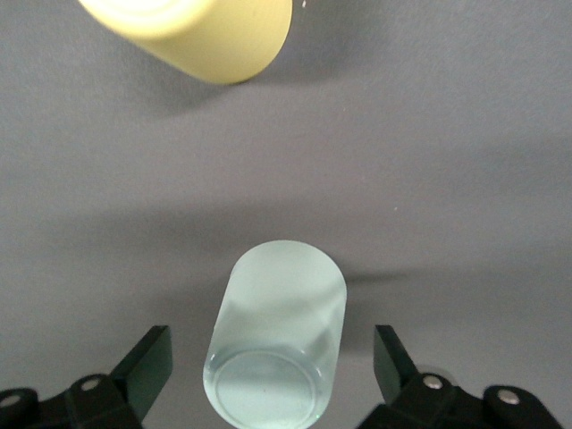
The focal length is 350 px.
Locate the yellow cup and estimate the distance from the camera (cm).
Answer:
(192, 31), 11.2 cm

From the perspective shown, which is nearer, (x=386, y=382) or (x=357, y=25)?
(x=386, y=382)

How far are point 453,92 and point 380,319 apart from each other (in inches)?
5.61

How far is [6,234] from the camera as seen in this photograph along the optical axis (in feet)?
0.752

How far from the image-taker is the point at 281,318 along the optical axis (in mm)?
144

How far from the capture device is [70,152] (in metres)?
0.208

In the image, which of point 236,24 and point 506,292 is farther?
point 506,292

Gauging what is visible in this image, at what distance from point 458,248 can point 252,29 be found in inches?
6.49

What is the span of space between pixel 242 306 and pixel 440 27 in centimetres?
16.9

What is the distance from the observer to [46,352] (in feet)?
0.843

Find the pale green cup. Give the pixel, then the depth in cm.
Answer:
(278,348), 13.0 cm

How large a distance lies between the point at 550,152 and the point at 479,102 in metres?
0.049

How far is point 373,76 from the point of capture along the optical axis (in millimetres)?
181

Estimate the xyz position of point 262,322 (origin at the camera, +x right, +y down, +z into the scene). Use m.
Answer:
(-0.011, 0.044, 0.144)

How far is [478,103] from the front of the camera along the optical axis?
0.594ft

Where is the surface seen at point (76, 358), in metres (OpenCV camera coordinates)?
(-0.159, 0.107, 0.256)

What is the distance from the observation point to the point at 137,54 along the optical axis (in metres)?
0.188

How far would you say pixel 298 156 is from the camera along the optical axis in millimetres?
198

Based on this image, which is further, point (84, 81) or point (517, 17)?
point (84, 81)
